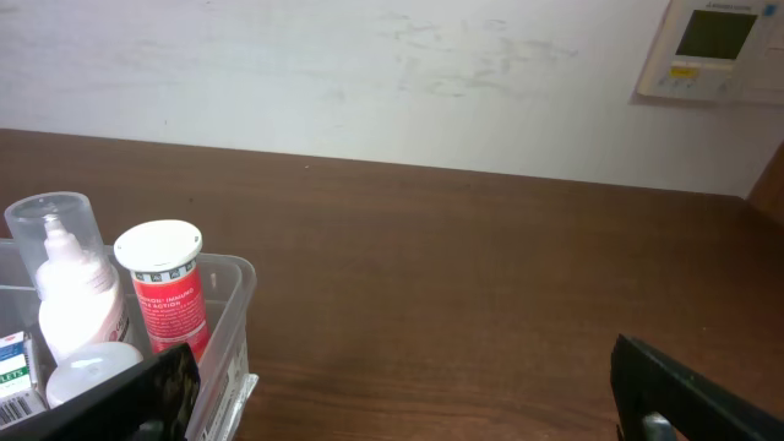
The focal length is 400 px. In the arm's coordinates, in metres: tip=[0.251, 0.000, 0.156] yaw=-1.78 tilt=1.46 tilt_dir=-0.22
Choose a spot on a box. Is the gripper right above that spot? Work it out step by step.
Box: pixel (227, 271)
Where the gripper would land: below the image
Gap right in the image ≈ -0.089 m
Gap up in the image ≈ 0.119 m
Image right, in the arm's axes = (cos(yaw), sin(yaw)) = (cos(-1.78), sin(-1.78)) = (-0.208, -0.978)
Image up, in the arm's axes = (-sin(yaw), cos(yaw)) = (0.978, -0.208)
Move = gap right × image right + gap up × image up = -0.089 × (-0.208, -0.978) + 0.119 × (0.978, -0.208) = (0.135, 0.062) m
Target = tip + move = (0.251, 0.000) + (0.135, 0.062) = (0.386, 0.062) m
Distance to move = √(0.135² + 0.062²) = 0.149 m
Lined up (within 0.02 m)? 0.149 ≥ 0.02, so no
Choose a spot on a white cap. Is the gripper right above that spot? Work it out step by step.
White cap: pixel (159, 245)
Where the gripper would land: below the image
Gap right in the image ≈ -0.099 m
Gap up in the image ≈ 0.079 m
Image right, in the arm's axes = (cos(yaw), sin(yaw)) = (cos(-1.78), sin(-1.78)) = (-0.208, -0.978)
Image up, in the arm's axes = (-sin(yaw), cos(yaw)) = (0.978, -0.208)
Move = gap right × image right + gap up × image up = -0.099 × (-0.208, -0.978) + 0.079 × (0.978, -0.208) = (0.098, 0.080) m
Target = tip + move = (0.251, 0.000) + (0.098, 0.080) = (0.349, 0.080) m
Distance to move = √(0.098² + 0.080²) = 0.127 m
Lined up (within 0.02 m)? 0.127 ≥ 0.02, so no
